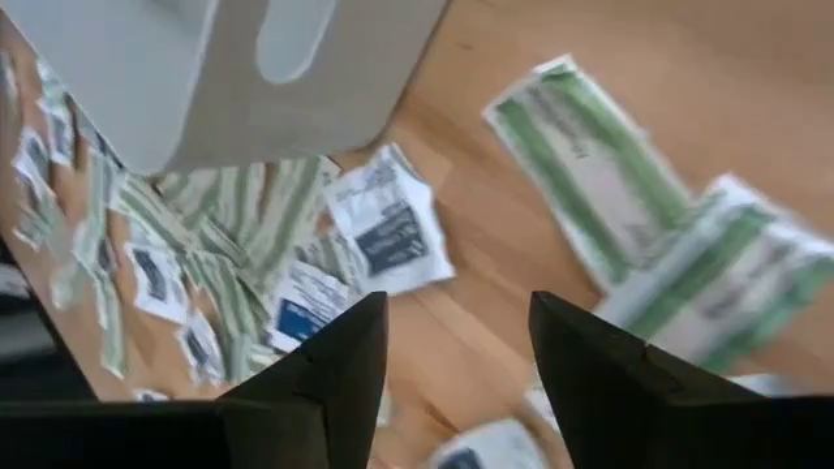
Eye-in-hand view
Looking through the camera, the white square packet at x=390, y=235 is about 169 millimeters away.
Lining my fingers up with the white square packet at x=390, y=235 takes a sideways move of 25 millimeters to the left.
